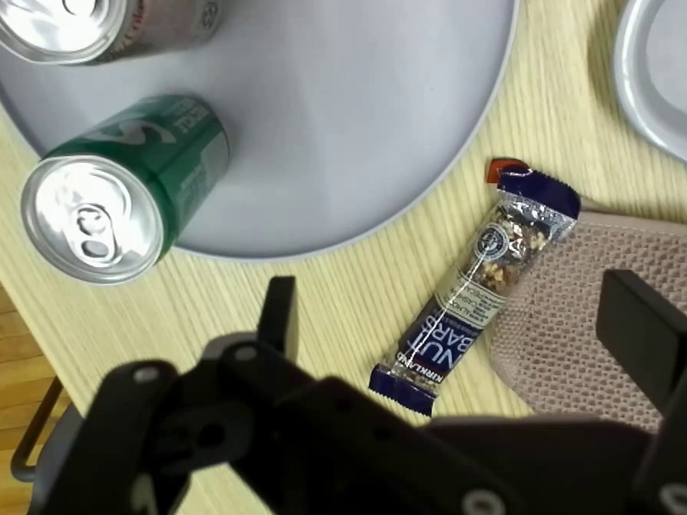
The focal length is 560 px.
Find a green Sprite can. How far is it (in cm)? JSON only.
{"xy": [177, 154], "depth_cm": 23.0}
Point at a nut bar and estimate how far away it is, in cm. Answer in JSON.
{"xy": [454, 322], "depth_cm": 31.3}
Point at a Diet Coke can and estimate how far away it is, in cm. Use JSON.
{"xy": [174, 8], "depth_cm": 21.1}
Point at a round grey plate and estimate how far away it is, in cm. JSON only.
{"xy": [346, 115], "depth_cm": 29.1}
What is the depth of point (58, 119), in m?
0.295
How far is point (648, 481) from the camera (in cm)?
7.2
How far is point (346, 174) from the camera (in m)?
0.301
